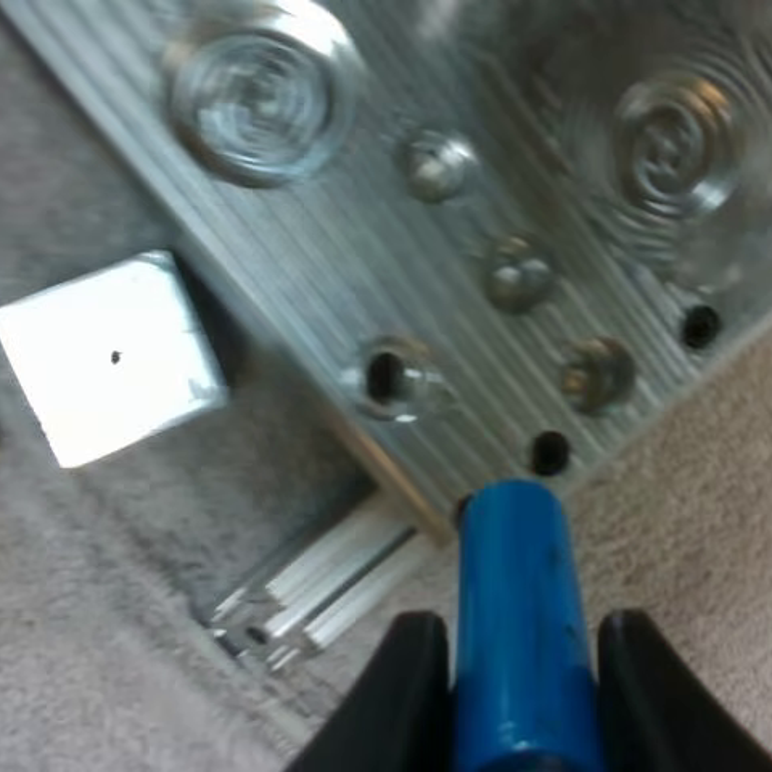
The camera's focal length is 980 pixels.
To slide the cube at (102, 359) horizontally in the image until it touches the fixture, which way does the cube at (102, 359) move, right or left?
right
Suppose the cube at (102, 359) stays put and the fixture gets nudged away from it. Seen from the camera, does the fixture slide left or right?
right
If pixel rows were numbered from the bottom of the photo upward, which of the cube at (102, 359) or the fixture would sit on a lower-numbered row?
the cube
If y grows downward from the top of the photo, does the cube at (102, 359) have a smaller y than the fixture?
no
